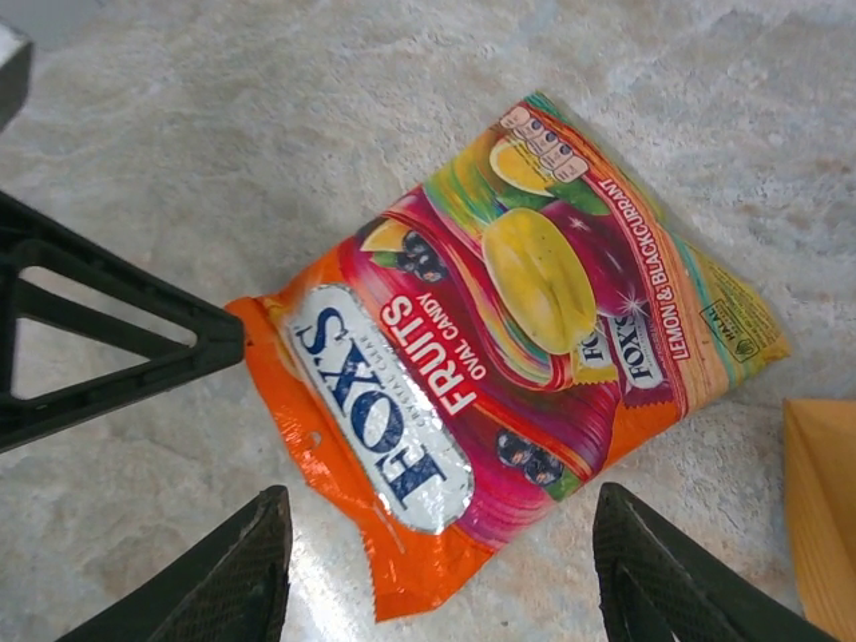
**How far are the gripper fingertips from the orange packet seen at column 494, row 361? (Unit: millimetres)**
That's about 87 millimetres.

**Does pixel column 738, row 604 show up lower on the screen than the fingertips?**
Yes.

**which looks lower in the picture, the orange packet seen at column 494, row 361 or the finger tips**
In the picture, the finger tips appear lower than the orange packet seen at column 494, row 361.

